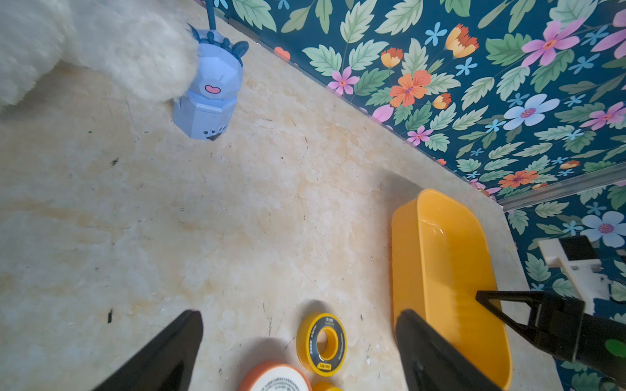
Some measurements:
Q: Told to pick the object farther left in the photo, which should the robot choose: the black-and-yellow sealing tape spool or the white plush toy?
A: the white plush toy
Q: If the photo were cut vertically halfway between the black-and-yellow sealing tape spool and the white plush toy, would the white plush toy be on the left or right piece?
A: left
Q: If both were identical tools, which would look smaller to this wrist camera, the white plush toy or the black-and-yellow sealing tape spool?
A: the black-and-yellow sealing tape spool
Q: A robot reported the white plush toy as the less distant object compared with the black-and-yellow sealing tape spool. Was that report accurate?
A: yes
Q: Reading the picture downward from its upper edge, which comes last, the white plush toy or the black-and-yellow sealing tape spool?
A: the black-and-yellow sealing tape spool
